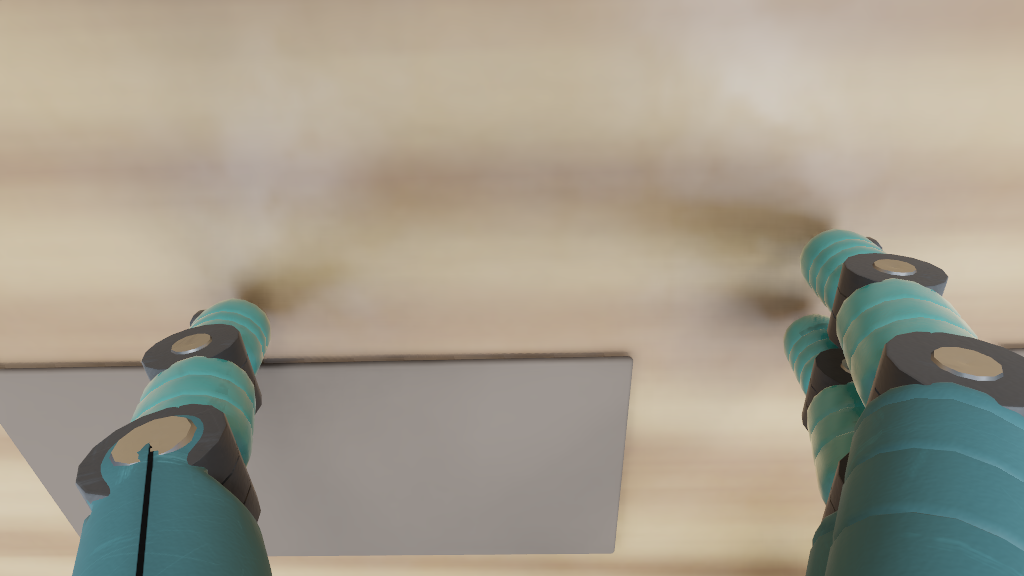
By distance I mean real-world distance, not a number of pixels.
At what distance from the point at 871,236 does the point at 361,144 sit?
5.13 inches

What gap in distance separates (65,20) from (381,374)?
0.11 metres

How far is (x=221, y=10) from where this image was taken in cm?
10.7

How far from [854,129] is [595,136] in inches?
2.36

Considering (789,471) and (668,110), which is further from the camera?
(789,471)

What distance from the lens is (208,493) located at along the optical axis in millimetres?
69

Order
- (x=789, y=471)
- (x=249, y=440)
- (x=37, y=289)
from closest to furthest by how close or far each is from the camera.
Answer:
(x=249, y=440)
(x=37, y=289)
(x=789, y=471)

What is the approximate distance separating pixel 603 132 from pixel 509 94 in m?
0.02

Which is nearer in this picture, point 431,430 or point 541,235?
point 541,235

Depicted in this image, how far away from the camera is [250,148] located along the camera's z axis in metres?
0.12

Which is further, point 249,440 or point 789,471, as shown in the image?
point 789,471

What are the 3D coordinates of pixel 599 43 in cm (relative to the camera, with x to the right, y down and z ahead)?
(1.9, -5.3, 10.8)

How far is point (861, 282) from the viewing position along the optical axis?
9.3 cm

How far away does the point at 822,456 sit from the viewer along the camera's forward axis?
91mm

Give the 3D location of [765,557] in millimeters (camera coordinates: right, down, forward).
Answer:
(97, 104, 192)

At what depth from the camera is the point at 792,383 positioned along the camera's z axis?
5.98 inches

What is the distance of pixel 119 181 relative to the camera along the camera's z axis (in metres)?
0.12

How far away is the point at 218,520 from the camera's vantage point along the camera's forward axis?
66 mm

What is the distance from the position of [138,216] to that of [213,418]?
0.256 feet

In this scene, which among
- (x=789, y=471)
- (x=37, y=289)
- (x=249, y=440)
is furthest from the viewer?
(x=789, y=471)

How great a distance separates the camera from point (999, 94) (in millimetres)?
112

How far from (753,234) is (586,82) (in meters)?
0.06

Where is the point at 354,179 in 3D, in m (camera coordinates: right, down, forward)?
(-0.039, -0.027, 0.124)
